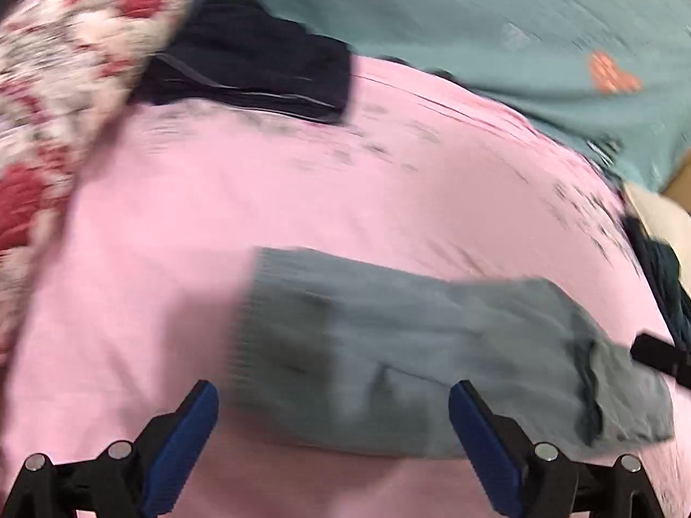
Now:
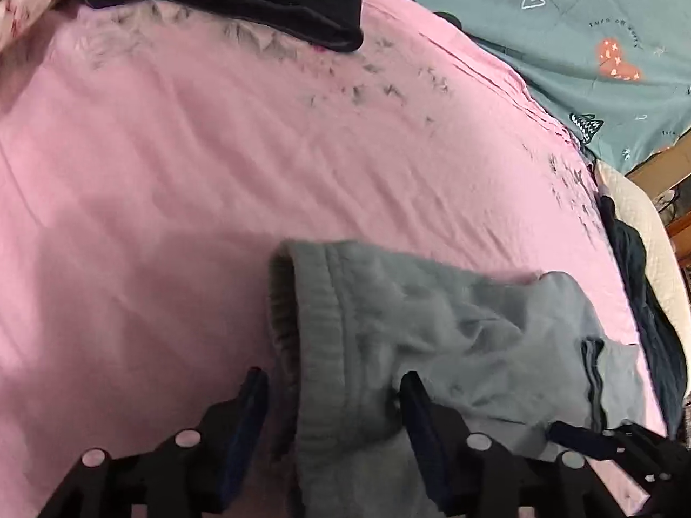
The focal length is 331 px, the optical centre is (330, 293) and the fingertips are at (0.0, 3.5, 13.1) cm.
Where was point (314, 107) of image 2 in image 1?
[308, 168]
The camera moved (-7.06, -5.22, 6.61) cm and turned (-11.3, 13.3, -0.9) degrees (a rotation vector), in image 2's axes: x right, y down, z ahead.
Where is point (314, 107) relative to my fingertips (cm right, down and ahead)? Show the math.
In image 1: (308, 168)
Lens distortion: large, but it has little effect on this depth
Without the rotation = (308, 168) rotated by (11.3, -13.3, 0.9) degrees = (224, 77)
Parallax in x = 224 - 314 = -90 px
Pixels from centre = 224 - 330 = -106 px
Depth = (focal length * move right - pixels from centre * move ahead) / parallax = (331 * (-7.06) - (-106) * 6.61) / (-90) = (-2336.86 - (-700.66)) / (-90) = -1636.2 / (-90) = 18.2 cm
Right of the camera: about -1.0 cm
Down from the camera: about -11.5 cm
From the fingertips = (right, down, depth) - fingertips = (-1.0, -11.5, 18.2) - (0.0, 3.5, 13.1) = (-1.0, -15.0, 5.1) cm
Between the fingers? no
